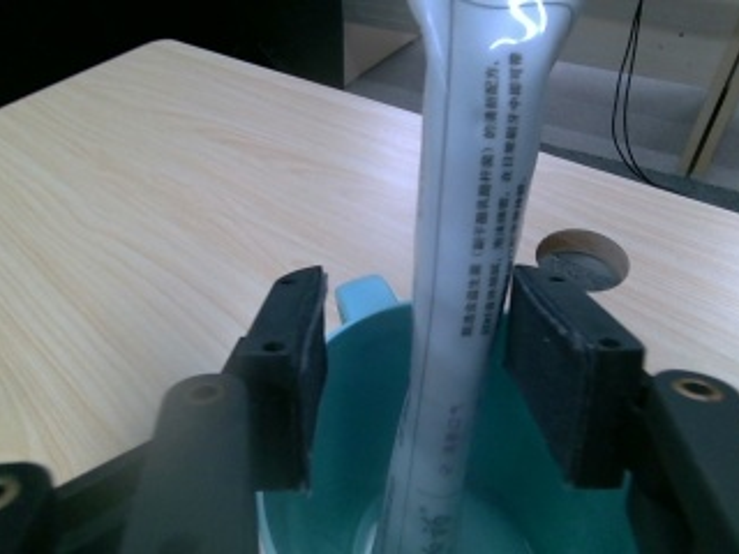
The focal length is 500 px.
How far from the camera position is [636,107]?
126.5cm

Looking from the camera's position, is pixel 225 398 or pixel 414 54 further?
pixel 414 54

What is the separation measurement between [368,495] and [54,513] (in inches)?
5.07

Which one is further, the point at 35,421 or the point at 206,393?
the point at 35,421

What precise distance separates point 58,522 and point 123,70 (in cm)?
59.6

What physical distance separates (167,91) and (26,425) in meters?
0.359

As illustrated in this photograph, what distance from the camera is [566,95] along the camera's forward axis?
4.448ft

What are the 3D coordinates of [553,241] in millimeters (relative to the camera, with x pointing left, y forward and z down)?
(-109, 297, -21)

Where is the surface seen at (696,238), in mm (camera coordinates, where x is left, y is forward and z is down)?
(-185, 281, -22)

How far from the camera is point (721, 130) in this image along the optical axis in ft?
3.823

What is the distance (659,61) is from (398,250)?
1.181 metres

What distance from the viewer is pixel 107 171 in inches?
15.80

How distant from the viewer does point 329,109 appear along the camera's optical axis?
1.414ft

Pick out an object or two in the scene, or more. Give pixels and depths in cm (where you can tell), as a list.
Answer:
- white tube [474, 231]: 8.1 cm
- teal cup [370, 506]

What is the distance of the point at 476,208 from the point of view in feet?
0.259

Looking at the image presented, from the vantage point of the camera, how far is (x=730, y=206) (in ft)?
3.929

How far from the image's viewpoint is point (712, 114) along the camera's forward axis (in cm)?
115.4

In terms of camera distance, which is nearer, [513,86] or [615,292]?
[513,86]
